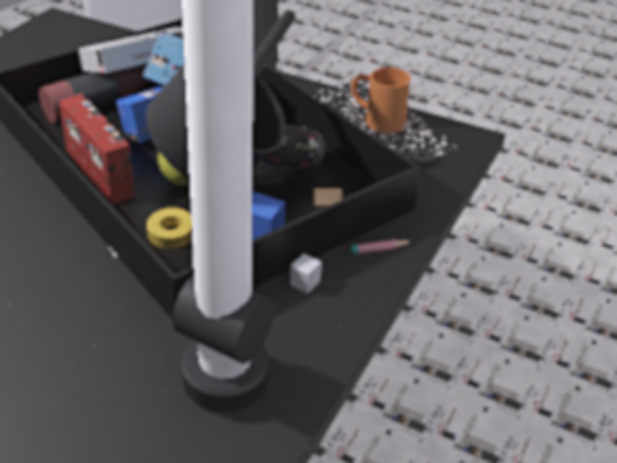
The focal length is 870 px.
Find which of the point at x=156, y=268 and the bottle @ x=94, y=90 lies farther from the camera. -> The bottle @ x=94, y=90.
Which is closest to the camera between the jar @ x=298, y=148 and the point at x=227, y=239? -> The point at x=227, y=239.
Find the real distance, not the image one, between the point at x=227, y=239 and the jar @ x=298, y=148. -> Around 0.44 meters.
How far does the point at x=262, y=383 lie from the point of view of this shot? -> Around 0.97 meters.
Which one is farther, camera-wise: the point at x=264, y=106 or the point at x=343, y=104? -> The point at x=343, y=104.
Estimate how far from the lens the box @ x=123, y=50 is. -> Around 1.38 meters.
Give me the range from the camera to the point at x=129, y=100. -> Around 1.34 meters.
